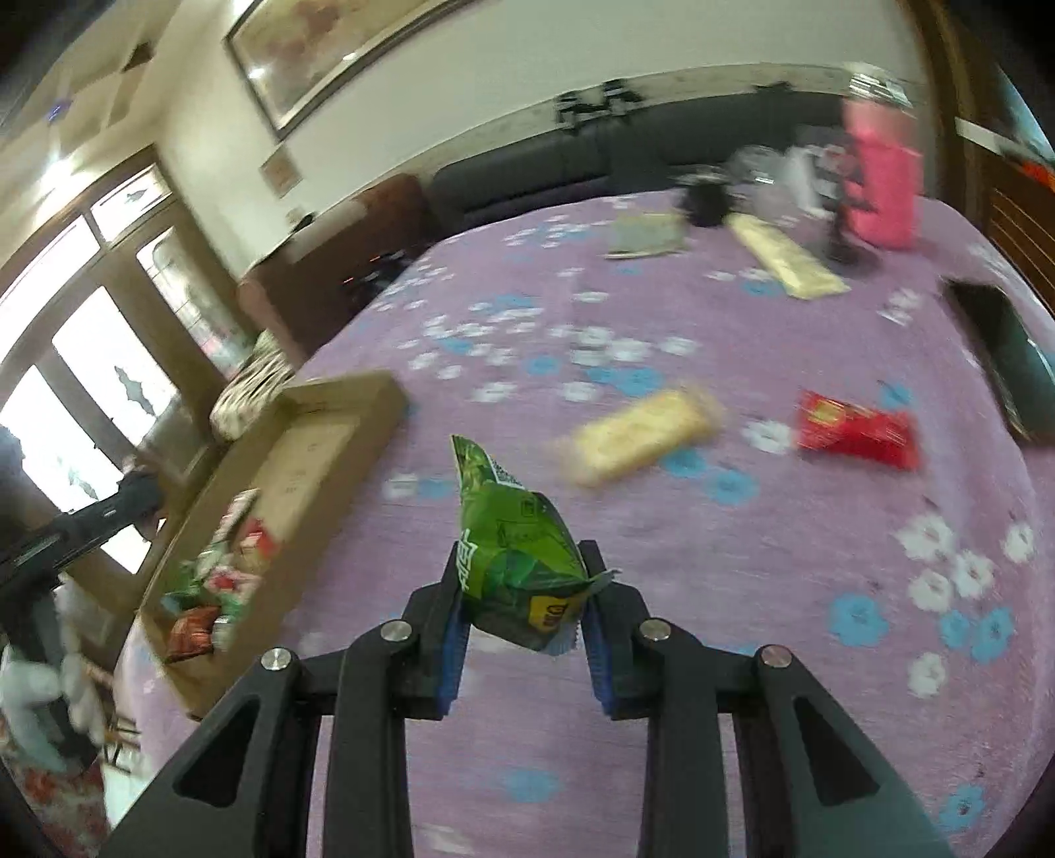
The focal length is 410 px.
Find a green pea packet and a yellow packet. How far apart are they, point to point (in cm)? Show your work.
Green pea packet: at (525, 579), depth ≈ 8.5 cm
Yellow packet: at (804, 278), depth ≈ 23.5 cm
Offset across the image ≈ 26.2 cm
Depth offset = 23.5 - 8.5 = 15.0 cm
Total distance = √(offset across the image² + depth offset²) = √(26.2² + 15.0²) = 30.2 cm
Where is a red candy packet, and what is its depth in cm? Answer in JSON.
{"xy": [829, 424], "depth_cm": 15.5}
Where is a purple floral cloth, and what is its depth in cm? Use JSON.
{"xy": [540, 305], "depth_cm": 36.1}
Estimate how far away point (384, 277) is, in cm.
135.4
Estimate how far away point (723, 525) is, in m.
0.164
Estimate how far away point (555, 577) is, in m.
0.085
